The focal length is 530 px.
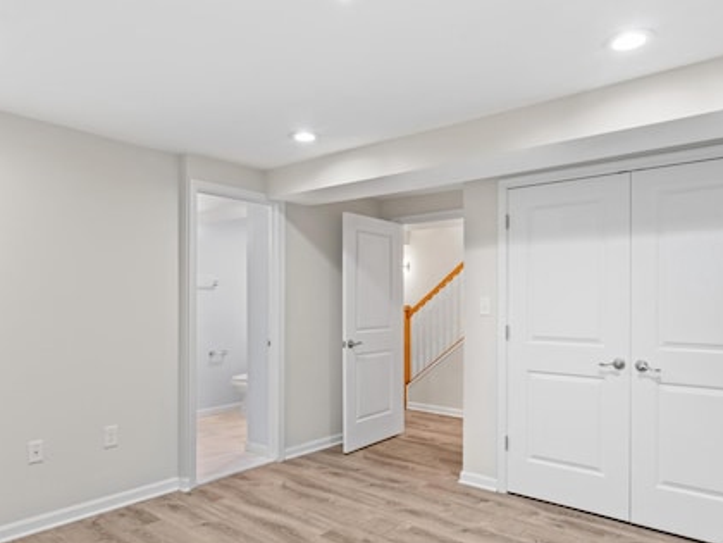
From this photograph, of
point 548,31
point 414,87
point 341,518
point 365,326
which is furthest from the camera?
point 365,326

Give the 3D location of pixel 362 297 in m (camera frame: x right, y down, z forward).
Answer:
(0.02, 0.23, 4.63)

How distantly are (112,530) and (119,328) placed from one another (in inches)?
46.8

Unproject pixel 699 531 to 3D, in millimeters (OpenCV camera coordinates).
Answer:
(1793, 1377, 2691)

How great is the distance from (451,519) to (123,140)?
3.10 metres

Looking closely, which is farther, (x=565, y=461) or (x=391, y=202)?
(x=391, y=202)

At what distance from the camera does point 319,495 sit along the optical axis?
11.4 feet

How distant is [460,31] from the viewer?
2081 millimetres

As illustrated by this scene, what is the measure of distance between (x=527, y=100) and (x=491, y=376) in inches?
71.4

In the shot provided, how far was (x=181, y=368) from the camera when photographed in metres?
3.76

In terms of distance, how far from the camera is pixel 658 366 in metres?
2.88

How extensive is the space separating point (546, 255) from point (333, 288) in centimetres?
204

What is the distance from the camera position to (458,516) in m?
3.11

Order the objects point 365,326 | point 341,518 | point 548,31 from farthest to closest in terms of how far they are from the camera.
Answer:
point 365,326 → point 341,518 → point 548,31

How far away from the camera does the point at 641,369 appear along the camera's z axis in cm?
293

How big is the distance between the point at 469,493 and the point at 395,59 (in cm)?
272

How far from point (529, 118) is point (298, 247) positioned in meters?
2.29

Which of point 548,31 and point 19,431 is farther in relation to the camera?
point 19,431

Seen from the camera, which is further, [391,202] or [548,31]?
[391,202]

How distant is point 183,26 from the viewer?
82.2 inches

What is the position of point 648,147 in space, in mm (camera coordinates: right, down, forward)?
(1466, -629, 2695)

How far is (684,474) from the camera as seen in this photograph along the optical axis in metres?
2.76

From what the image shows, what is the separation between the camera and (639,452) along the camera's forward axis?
293 cm
